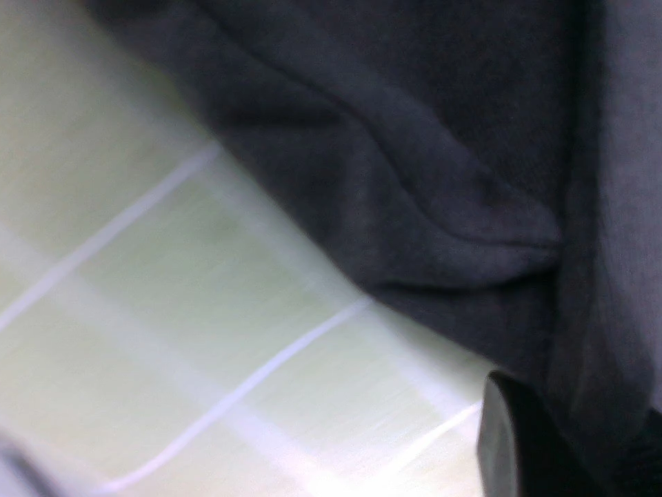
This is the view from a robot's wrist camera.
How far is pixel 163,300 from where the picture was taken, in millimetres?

It's roughly 132 mm from the lens.

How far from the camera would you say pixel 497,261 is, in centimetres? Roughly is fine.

Around 12 cm.

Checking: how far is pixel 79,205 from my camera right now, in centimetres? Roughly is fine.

It's about 12 cm away.

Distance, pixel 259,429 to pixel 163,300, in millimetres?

45 mm

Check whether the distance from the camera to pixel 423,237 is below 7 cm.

No.

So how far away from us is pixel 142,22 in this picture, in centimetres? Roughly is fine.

The depth is 10 cm.

